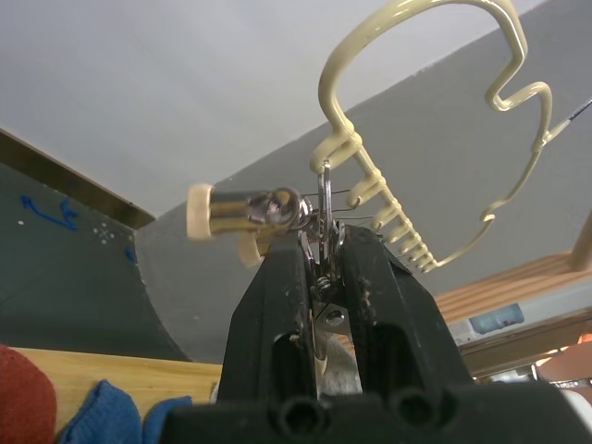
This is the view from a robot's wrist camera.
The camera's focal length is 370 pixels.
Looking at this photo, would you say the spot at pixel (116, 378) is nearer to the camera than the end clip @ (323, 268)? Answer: no
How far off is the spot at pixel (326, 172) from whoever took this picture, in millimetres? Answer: about 111 millimetres
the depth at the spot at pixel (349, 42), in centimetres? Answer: about 10.0 centimetres
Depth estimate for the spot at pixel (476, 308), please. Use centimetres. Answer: about 48.7 centimetres
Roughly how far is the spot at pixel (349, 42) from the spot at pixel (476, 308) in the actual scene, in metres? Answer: about 0.478 metres
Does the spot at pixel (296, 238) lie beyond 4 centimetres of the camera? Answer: yes
